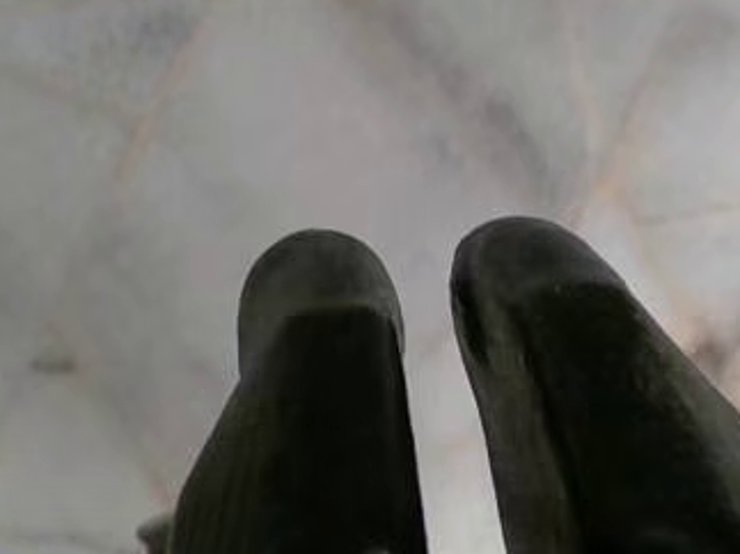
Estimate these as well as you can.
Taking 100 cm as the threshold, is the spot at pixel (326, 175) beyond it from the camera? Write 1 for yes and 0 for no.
0
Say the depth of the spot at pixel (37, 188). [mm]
Roughly 648 mm from the viewpoint.
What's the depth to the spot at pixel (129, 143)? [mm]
647 mm.
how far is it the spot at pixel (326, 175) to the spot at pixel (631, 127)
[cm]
Just about 21.2 cm.
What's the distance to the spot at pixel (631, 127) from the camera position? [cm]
64.0 cm.
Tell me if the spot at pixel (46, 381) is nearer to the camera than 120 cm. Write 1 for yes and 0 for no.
1
